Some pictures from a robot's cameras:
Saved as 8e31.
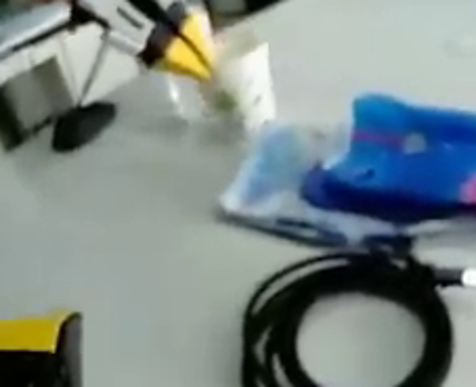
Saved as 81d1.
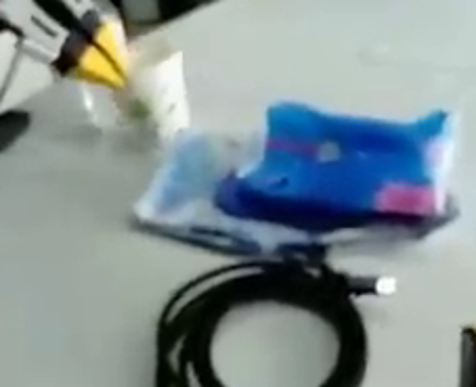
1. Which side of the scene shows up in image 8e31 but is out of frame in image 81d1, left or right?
Left
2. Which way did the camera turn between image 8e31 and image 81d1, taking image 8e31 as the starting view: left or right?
Right
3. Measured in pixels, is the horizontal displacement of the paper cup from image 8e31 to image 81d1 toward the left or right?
Left
